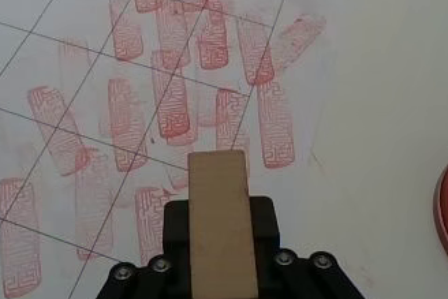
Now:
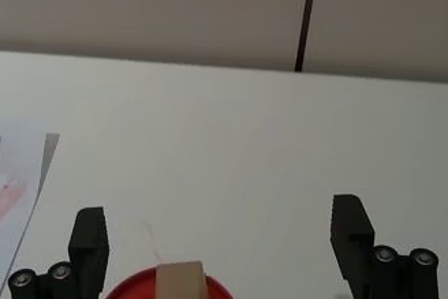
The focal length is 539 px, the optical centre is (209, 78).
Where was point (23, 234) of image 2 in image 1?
[330, 74]
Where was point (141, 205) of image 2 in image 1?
out of view
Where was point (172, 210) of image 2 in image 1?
out of view
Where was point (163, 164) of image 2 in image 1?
out of view
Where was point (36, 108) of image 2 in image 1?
out of view
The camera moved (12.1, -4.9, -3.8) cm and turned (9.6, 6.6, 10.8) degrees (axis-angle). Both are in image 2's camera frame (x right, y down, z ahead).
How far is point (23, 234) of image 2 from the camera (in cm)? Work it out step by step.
In image 1: (330, 74)
Lens distortion: small
Without the rotation = (330, 74) rotated by (-9.6, -6.6, -10.8) degrees = (273, 147)
Shift in x = 273 - 23 = 250 px
Pixels from centre = 273 - 209 = 64 px
Depth = (focal length * move right - pixels from centre * move ahead) / shift = (539 * 12.1 - 64 * (-3.8)) / 250 = (6521.9 - (-243.2)) / 250 = 6765.1 / 250 = 27.1 cm
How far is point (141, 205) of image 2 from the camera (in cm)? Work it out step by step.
In image 1: out of view, so can't triangulate
Depth ≈ 28.6 cm
